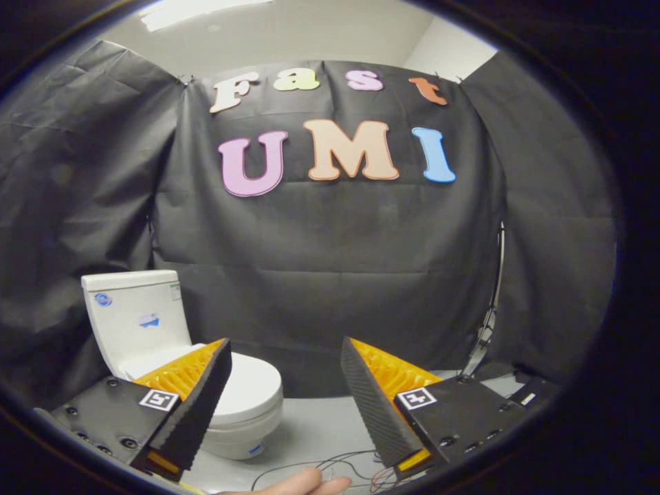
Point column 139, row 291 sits four hundred eighty-three millimetres from the camera.
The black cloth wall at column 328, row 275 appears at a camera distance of eight hundred eleven millimetres.
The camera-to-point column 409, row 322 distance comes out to eight hundred seventeen millimetres.
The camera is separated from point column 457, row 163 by eight hundred eighteen millimetres.
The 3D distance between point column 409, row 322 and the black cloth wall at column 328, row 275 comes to three hundred ninety-eight millimetres.
